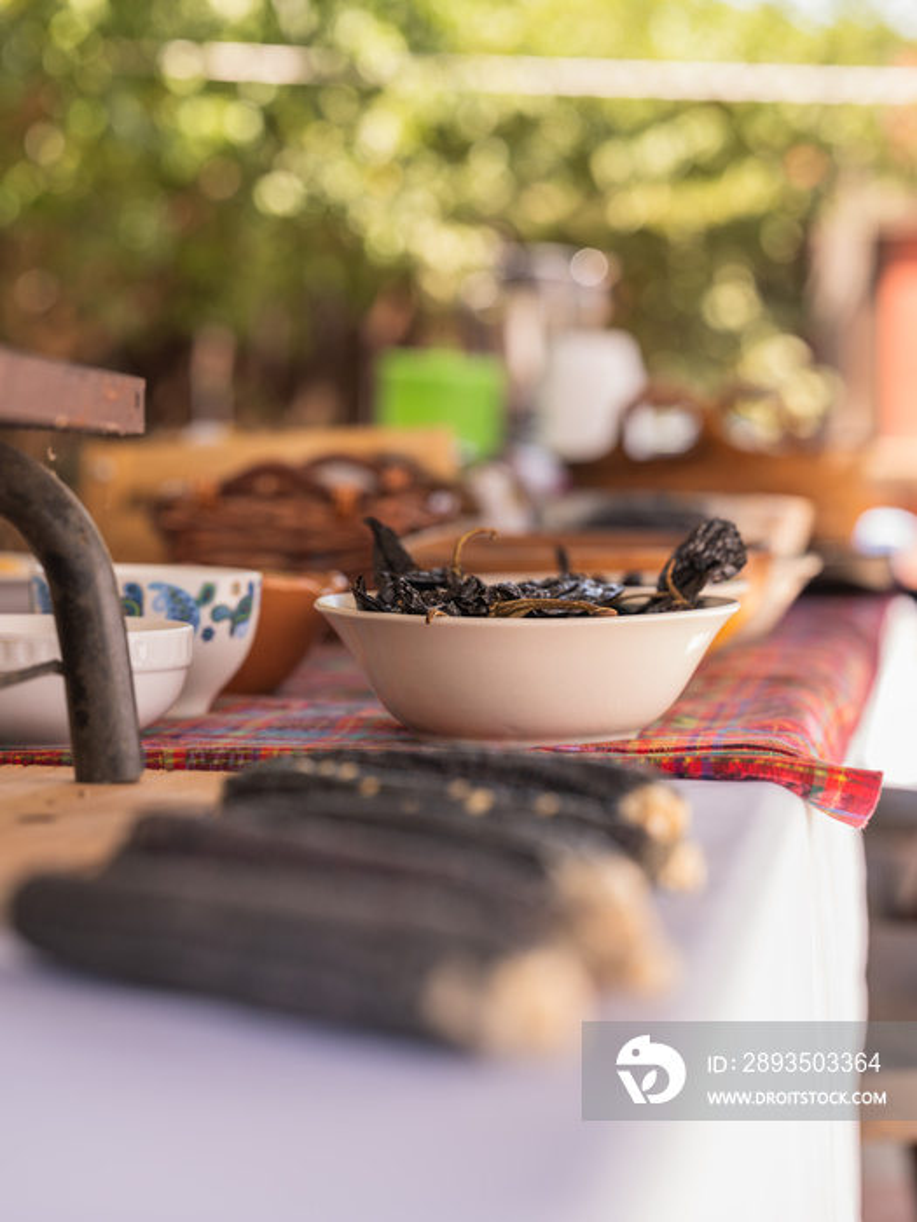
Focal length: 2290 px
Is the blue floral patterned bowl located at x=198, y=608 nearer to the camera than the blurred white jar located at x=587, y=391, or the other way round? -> blue floral patterned bowl
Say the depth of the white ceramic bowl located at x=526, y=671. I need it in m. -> 1.15
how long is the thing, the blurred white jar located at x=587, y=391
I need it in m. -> 0.20
